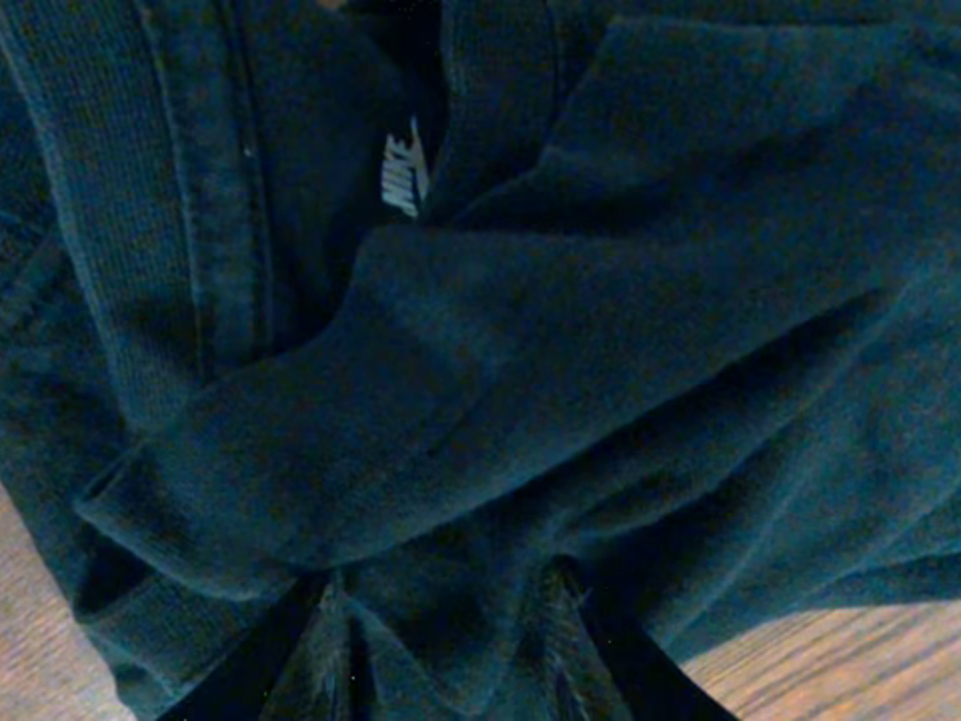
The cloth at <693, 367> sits 5 cm from the gripper's fingertips.
